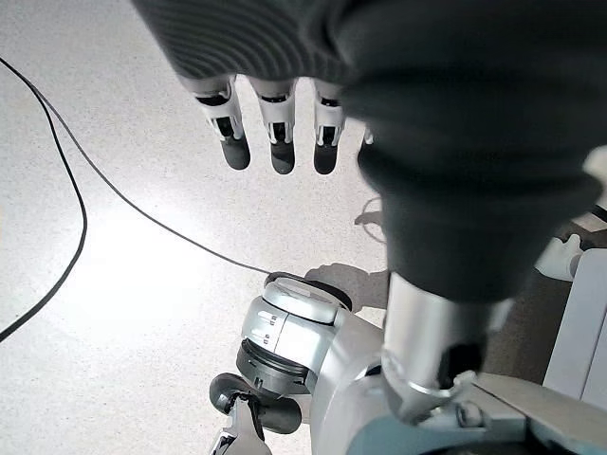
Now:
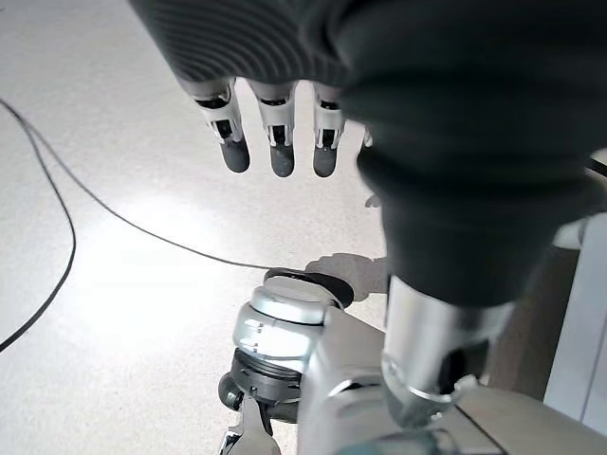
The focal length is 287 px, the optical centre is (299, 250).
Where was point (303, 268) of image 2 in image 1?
[303, 275]
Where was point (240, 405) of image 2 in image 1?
[232, 408]
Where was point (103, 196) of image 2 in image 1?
[115, 185]
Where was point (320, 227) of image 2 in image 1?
[327, 236]
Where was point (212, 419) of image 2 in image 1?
[199, 422]
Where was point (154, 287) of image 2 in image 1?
[154, 281]
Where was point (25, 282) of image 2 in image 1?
[22, 263]
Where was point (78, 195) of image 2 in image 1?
[90, 180]
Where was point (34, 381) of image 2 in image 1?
[17, 367]
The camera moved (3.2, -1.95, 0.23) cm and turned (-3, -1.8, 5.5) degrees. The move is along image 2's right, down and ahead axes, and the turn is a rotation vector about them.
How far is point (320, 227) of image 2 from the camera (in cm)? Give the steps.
In image 1: (327, 236)
Lens distortion: small
Without the rotation = (327, 236) rotated by (3, 1.8, -5.5) degrees = (334, 218)
Shift in x = 334 − 320 = 14 px
Pixels from centre = 334 − 299 = 35 px
Depth = (focal length × move right − pixels from centre × move ahead) ÷ shift = (287 × 3.2 − 35 × 0.23) ÷ 14 = (918.4 − 8.05) ÷ 14 = 910.35 ÷ 14 = 65.0 cm
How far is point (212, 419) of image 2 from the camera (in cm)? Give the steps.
In image 1: (199, 422)
Lens distortion: small
Without the rotation = (199, 422) rotated by (3, 1.8, -5.5) degrees = (227, 409)
Shift in x = 227 − 212 = 15 px
Pixels from centre = 227 − 299 = -72 px
Depth = (focal length × move right − pixels from centre × move ahead) ÷ shift = (287 × 3.2 − (-72) × 0.23) ÷ 15 = (918.4 − (-16.56)) ÷ 15 = 934.96 ÷ 15 = 62.3 cm
